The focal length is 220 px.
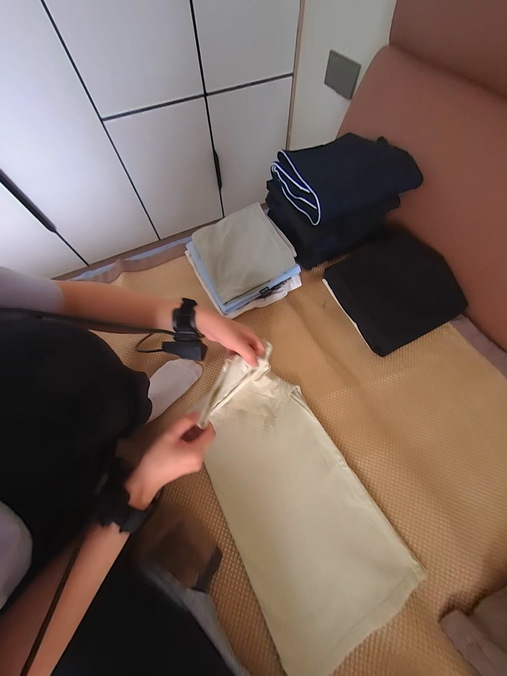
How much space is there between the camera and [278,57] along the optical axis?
791 millimetres

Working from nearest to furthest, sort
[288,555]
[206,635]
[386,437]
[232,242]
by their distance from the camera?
[206,635] < [288,555] < [386,437] < [232,242]

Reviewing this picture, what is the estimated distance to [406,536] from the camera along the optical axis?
38.3 cm

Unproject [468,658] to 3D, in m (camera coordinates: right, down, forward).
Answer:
(0.304, 0.453, 0.311)

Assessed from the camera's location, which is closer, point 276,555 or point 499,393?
point 276,555

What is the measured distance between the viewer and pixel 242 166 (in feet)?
3.779

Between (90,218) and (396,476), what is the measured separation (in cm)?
187.1

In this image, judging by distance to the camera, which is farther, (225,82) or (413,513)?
(225,82)

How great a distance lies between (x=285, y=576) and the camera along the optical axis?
36.7 centimetres

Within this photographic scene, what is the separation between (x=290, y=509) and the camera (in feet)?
1.348

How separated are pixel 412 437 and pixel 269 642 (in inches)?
16.16

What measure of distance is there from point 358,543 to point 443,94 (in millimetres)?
1054

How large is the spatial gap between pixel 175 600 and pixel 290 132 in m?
1.550

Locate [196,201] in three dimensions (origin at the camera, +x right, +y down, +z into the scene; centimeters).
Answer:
(-33.5, -80.6, 129.3)

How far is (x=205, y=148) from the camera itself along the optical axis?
1022 millimetres

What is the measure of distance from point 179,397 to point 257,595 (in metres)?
0.371

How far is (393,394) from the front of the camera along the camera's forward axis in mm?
485

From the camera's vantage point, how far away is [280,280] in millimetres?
547

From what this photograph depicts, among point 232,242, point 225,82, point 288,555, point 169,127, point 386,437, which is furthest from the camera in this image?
point 169,127

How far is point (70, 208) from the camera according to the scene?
4.273 feet

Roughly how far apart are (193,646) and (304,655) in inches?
7.00

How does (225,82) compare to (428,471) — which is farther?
(225,82)

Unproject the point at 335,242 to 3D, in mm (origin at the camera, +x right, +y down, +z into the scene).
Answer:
(221, -257, 590)
